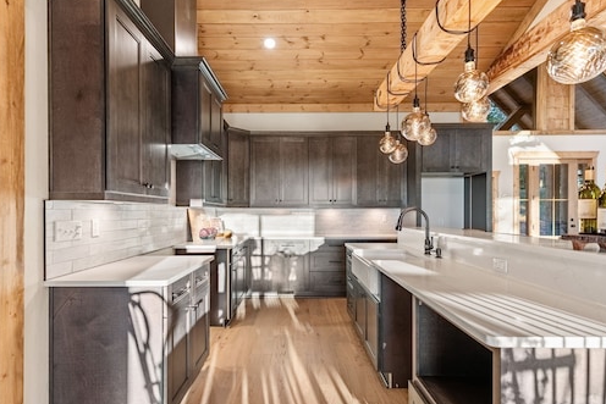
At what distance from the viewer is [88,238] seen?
2669mm

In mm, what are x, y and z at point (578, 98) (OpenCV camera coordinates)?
(4955, -1858, 7813)

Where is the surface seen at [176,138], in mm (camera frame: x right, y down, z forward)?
(-1063, -530, 3504)

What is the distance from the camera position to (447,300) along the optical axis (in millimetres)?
1782

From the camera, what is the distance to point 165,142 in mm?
3287

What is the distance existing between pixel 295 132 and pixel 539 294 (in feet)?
15.9

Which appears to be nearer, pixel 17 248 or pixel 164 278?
pixel 17 248

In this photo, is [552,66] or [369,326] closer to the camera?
[552,66]

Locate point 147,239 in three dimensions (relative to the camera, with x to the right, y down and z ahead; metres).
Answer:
(-1.43, 0.35, 3.78)

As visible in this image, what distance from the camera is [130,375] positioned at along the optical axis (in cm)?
219

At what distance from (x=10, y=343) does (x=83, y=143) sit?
3.46 feet

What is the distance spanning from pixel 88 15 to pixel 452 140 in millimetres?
5367

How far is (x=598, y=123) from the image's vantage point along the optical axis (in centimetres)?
788

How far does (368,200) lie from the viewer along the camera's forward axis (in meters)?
6.40

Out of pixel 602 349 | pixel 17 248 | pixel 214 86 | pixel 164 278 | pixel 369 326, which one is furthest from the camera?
pixel 214 86

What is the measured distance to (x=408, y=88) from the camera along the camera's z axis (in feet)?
14.8

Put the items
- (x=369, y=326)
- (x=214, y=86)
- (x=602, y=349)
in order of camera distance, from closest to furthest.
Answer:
(x=602, y=349) → (x=369, y=326) → (x=214, y=86)

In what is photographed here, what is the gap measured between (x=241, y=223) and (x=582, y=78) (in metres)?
5.23

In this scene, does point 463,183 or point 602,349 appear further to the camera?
point 463,183

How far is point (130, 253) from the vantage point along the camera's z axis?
132 inches

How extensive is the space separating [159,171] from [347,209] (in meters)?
3.97

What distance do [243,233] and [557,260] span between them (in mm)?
5082

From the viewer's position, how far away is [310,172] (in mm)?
6407
